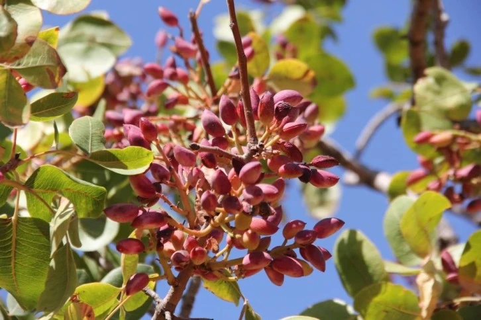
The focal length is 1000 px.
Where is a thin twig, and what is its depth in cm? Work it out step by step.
Position in the image: (203, 53)
Endpoints: (191, 11), (216, 102)
Apparent size = √((216 - 191)² + (102 - 11)²) = 94 px
Real size ≈ 6.6 cm
Distance from the camera = focal length × real size / apparent size = 1000 × 6.6 / 94 = 70.2 cm
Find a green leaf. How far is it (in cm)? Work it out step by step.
Position in the image: (65, 188)
Endpoints: (25, 186), (105, 200)
Apparent size = √((105 - 25)² + (200 - 186)²) = 81 px
Real size ≈ 4.4 cm
Distance from the camera = focal length × real size / apparent size = 1000 × 4.4 / 81 = 54.3 cm
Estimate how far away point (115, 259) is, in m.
0.752
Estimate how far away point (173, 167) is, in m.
0.547
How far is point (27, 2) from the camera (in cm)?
53.8
